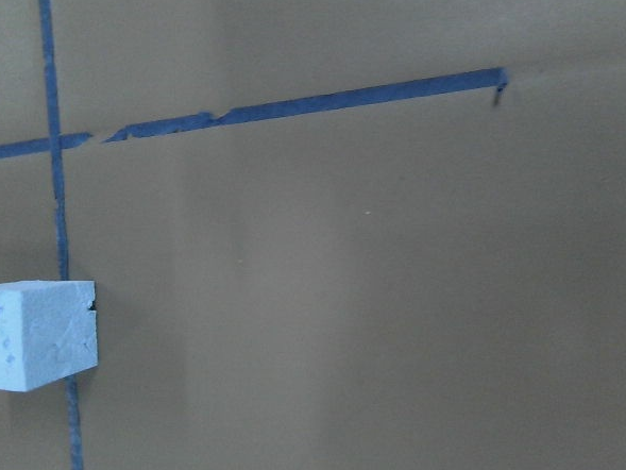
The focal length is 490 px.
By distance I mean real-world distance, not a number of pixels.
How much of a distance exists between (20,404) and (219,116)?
0.856 feet

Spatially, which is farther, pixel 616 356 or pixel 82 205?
pixel 82 205

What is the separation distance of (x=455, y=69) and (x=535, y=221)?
9.8 centimetres

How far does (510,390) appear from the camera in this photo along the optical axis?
276mm

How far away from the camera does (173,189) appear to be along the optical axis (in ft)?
1.091

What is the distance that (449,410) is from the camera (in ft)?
0.934

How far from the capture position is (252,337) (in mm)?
317

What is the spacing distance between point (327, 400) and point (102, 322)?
0.169 m

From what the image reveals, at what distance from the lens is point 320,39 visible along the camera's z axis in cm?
30.5

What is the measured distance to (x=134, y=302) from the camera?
341 mm

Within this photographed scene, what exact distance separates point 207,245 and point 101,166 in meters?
0.099

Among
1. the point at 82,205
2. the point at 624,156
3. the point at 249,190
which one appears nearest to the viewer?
the point at 624,156

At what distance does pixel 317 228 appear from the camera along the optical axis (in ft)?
1.004

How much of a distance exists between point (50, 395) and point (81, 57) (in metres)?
0.245

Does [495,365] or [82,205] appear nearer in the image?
[495,365]

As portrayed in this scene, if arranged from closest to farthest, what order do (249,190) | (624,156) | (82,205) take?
1. (624,156)
2. (249,190)
3. (82,205)

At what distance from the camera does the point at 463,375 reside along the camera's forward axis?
11.13 inches

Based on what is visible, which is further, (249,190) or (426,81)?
(249,190)

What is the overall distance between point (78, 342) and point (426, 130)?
0.868ft

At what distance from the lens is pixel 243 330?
31.9 cm

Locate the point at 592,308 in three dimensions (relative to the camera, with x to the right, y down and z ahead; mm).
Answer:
(151, 40, 266)

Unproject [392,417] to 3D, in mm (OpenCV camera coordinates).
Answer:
(48, 109, 293)

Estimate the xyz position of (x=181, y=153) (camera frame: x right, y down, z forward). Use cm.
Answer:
(-8.9, -5.5, 33.1)
